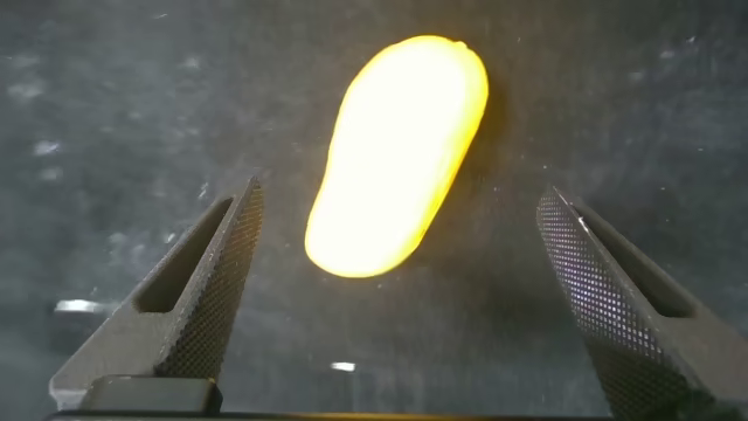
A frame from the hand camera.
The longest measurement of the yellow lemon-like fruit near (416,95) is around 120 mm.
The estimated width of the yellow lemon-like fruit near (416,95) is 56 mm.
